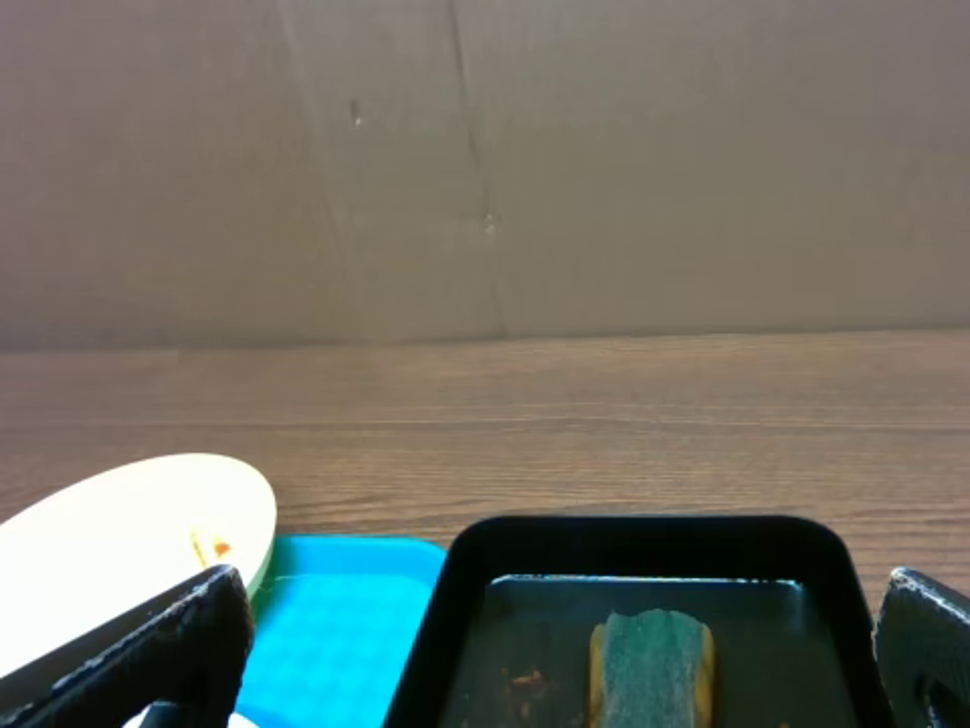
### Seen in this image, does the tray located at <344, 593> lie left or right of the gripper?
left

### Which way must the white plate located at <91, 553> move, left or right in the image, to line up with the gripper?
right

